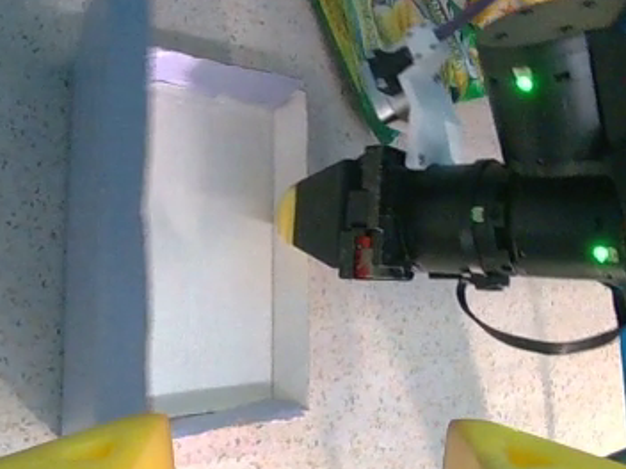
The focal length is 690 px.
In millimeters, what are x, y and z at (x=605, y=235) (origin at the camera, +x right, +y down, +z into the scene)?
(123, 0, 294)

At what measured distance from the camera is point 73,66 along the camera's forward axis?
1.204 ft

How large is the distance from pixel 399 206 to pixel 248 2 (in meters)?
0.194

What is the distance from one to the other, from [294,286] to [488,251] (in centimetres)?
15.2

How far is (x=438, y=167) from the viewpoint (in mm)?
350

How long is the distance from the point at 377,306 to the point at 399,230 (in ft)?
0.546

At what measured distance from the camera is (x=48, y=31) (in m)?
0.359

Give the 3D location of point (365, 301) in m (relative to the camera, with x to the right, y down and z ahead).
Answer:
(0.037, 0.047, 0.498)

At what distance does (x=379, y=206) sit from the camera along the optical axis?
13.23 inches

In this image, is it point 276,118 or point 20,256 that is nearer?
point 20,256

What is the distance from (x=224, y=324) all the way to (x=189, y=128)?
0.391ft

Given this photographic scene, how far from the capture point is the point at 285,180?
452 millimetres

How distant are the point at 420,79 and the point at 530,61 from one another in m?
0.103

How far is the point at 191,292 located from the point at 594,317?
0.476m

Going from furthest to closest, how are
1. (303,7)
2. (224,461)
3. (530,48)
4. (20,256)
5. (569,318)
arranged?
(569,318), (303,7), (224,461), (20,256), (530,48)

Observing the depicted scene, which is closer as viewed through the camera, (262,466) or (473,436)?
(473,436)

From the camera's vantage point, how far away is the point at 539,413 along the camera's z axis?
0.629 meters

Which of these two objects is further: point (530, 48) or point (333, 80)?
point (333, 80)

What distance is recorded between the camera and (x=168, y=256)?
39.6 centimetres

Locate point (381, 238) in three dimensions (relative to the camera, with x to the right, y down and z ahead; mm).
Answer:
(33, 2, 338)

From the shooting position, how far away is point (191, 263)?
40.5 centimetres

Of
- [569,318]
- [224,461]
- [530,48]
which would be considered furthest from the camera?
[569,318]

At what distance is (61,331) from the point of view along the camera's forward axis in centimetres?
35.2
